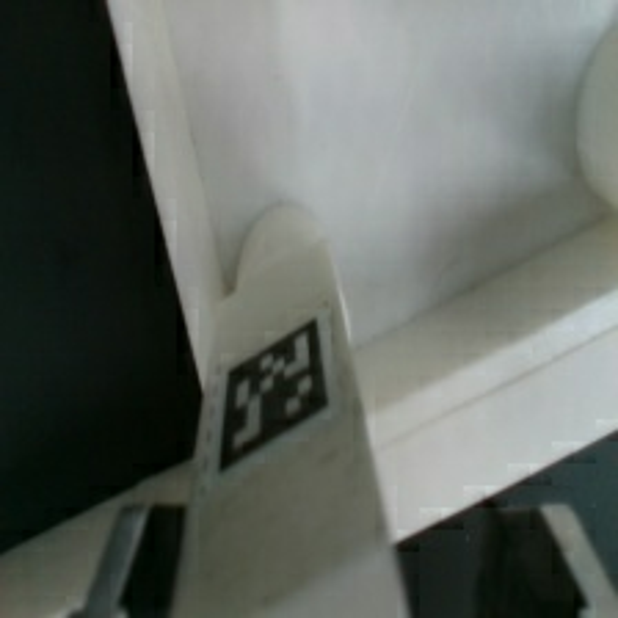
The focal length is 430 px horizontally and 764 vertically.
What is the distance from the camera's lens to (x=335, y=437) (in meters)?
0.065

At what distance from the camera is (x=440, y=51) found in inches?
5.24

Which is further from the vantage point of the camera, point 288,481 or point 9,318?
point 9,318

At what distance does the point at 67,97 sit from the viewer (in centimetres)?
12.8

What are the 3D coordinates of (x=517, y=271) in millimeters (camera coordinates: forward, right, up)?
(149, 69, 6)

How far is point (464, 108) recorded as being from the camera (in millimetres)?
138

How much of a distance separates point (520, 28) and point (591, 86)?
2.5 cm

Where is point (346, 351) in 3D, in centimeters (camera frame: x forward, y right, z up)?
(7.8, 0.6, -0.5)

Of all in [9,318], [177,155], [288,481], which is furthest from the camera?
[9,318]

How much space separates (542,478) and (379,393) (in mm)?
83

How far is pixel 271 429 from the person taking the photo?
2.87 inches

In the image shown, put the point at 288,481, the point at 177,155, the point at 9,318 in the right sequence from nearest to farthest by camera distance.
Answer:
the point at 288,481 → the point at 177,155 → the point at 9,318

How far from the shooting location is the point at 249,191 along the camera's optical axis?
13.7 centimetres

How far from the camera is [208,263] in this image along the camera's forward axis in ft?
0.424

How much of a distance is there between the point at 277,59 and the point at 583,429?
0.113 metres

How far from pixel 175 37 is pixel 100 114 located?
0.086 ft

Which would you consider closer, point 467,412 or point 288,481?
point 288,481

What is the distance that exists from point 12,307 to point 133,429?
0.142 feet

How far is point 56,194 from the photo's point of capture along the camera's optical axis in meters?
0.133

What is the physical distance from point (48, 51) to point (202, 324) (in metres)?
0.063

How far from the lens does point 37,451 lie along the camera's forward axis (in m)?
0.151

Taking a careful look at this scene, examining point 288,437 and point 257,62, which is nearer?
point 288,437

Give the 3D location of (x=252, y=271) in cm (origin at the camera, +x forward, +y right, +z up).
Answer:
(12.5, -1.8, 0.5)
